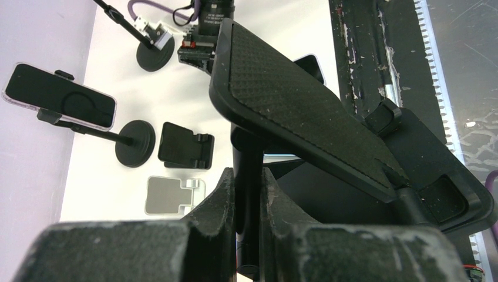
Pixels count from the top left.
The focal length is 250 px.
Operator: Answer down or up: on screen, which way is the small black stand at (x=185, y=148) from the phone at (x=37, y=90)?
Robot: down
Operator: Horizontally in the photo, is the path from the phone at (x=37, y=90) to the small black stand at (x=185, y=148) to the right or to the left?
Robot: right
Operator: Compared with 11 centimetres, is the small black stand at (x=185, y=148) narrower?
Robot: yes
